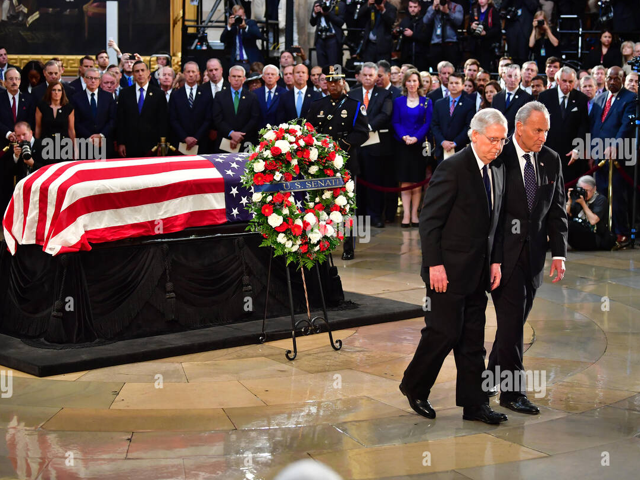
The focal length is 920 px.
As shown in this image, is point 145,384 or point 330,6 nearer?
point 145,384

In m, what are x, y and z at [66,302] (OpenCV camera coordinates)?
(-1.74, 0.43, 6.37)

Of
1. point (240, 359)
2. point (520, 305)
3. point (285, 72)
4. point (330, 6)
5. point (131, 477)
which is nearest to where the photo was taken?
point (131, 477)

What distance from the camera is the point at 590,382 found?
5.81 metres

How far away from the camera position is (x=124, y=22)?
55.6 ft

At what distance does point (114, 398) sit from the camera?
5389 mm

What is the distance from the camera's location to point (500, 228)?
5065mm

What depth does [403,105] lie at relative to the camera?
12128 millimetres

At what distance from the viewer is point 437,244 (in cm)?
484

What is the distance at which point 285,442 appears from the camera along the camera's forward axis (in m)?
4.66

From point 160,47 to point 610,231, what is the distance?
933 centimetres

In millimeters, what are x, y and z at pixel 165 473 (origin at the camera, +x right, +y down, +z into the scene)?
(-701, 1056, 4174)

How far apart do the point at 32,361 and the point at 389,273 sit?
4331 mm

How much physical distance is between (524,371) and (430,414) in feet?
2.27

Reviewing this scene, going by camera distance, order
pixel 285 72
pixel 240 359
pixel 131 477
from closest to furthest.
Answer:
pixel 131 477 → pixel 240 359 → pixel 285 72

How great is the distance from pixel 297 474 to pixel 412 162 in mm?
8534

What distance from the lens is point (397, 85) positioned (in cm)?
1309

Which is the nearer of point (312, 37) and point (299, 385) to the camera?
point (299, 385)

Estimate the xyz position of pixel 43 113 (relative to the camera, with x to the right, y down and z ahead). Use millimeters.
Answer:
(-3439, -1571, 11550)

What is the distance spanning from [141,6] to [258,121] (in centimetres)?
714

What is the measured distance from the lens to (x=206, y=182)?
7.21 meters

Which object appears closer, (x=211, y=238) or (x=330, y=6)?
(x=211, y=238)

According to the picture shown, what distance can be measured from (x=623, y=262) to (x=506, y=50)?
5.78 m
